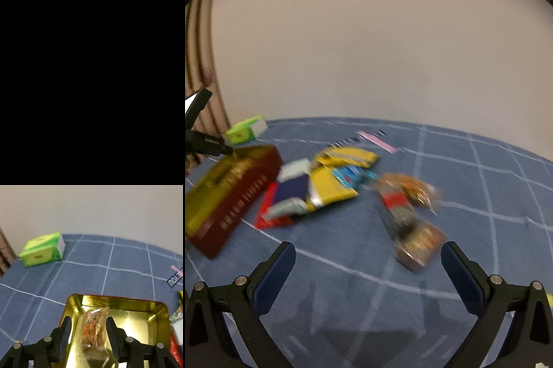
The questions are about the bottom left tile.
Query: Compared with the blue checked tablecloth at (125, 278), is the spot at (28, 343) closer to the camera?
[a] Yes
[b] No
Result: a
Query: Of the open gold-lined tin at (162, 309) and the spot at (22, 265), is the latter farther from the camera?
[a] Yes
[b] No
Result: a
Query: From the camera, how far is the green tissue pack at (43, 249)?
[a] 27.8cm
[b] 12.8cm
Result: a
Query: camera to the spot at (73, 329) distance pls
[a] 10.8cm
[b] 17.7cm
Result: b
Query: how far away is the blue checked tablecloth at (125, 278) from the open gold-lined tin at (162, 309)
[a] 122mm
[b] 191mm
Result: a
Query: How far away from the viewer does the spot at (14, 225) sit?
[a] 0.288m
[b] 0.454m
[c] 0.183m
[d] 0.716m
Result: b
